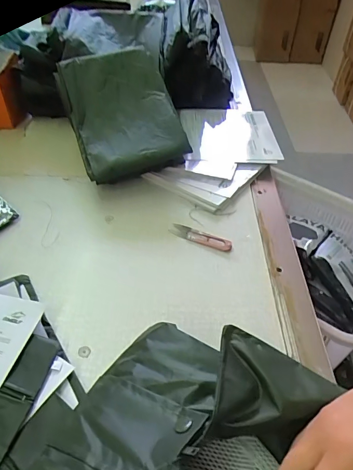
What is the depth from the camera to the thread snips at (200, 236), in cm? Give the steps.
Edge pixels: (172, 228), (232, 248)
True span across the view ≈ 9.6 cm
Apparent span = √((232 - 172)² + (248 - 228)²) = 63 px
Focal length ≈ 370 px
Distance = focal length × true span / apparent span = 370 × 9.6 / 63 = 56.4 cm
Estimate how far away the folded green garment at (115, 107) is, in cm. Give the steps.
Edge pixels: (101, 54), (142, 173)
True span across the view ≈ 22.7 cm
Apparent span = √((142 - 101)² + (173 - 54)²) = 126 px
Distance = focal length × true span / apparent span = 370 × 22.7 / 126 = 66.7 cm
